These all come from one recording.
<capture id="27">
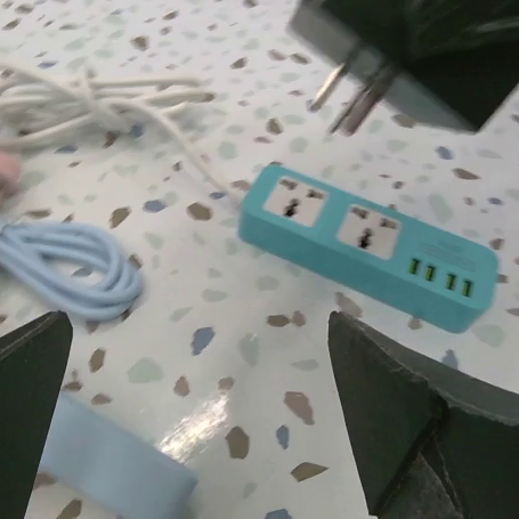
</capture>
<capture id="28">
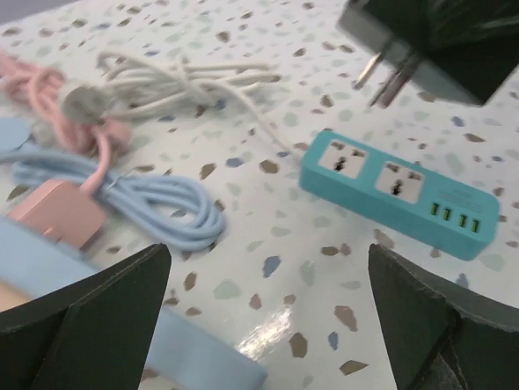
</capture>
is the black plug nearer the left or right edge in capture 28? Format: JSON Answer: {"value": "right"}
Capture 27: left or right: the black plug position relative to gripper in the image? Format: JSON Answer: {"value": "right"}
